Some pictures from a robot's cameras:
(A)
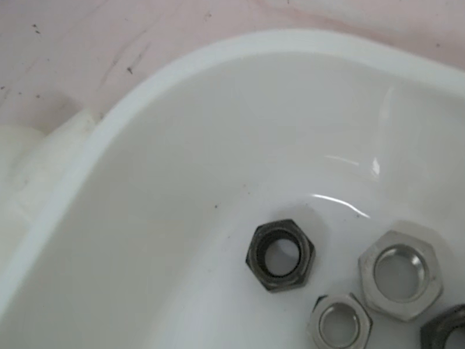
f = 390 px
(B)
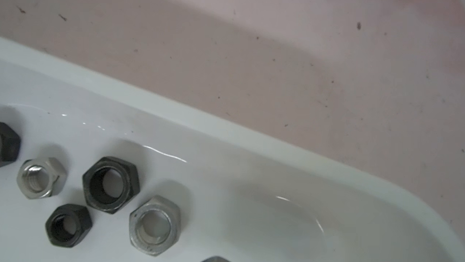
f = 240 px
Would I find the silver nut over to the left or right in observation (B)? left
